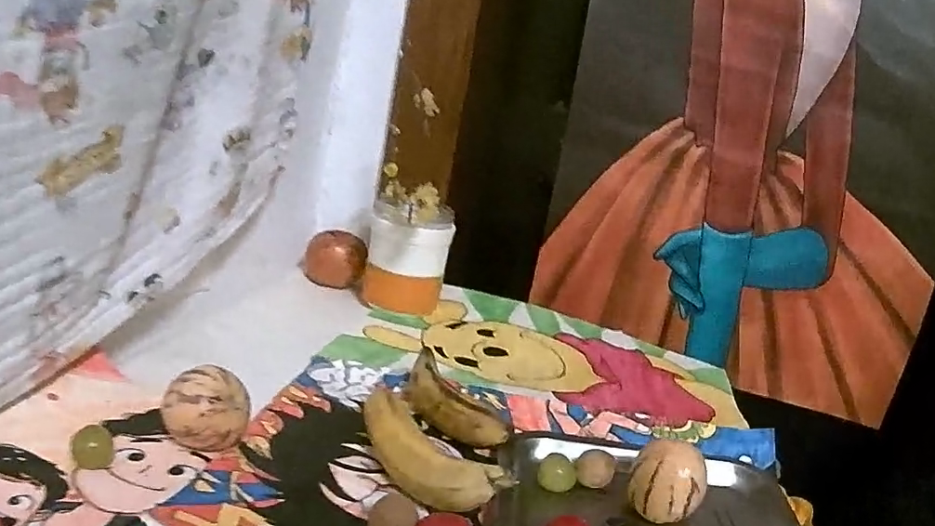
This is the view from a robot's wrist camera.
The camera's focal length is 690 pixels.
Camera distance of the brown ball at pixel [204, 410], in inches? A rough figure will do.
15 in
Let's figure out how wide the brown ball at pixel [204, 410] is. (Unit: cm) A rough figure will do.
5 cm
